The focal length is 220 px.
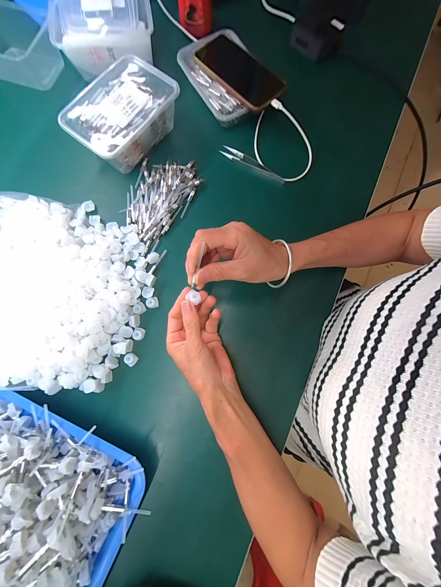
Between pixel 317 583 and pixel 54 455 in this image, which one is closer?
pixel 317 583

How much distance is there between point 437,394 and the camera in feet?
0.545

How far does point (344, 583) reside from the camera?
18.8cm

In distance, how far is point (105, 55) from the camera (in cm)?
39.0

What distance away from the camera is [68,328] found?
0.970 ft

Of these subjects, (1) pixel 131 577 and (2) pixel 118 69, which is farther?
(2) pixel 118 69

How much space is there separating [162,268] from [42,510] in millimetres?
315

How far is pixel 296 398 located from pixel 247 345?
0.108 metres

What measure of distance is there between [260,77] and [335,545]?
0.668 metres

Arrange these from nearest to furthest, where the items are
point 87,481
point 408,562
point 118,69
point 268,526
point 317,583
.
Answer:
point 408,562 → point 317,583 → point 268,526 → point 87,481 → point 118,69

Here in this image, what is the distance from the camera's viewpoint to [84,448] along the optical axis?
0.280 metres

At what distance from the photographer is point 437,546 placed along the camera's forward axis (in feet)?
0.451

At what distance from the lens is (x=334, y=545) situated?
0.707 feet

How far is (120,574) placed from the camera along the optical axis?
279mm

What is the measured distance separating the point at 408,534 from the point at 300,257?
243 millimetres

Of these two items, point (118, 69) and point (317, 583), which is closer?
point (317, 583)

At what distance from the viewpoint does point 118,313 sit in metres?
0.319

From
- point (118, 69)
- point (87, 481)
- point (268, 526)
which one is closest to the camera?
point (268, 526)

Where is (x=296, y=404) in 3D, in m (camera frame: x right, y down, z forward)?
(0.115, 0.167, 0.330)

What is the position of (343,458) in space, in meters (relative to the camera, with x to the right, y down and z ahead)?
(0.118, 0.159, 0.210)

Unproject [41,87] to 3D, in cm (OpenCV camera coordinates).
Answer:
(-35.3, -40.9, 43.3)

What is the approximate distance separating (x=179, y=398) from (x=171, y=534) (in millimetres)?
172

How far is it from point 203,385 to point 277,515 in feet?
0.528
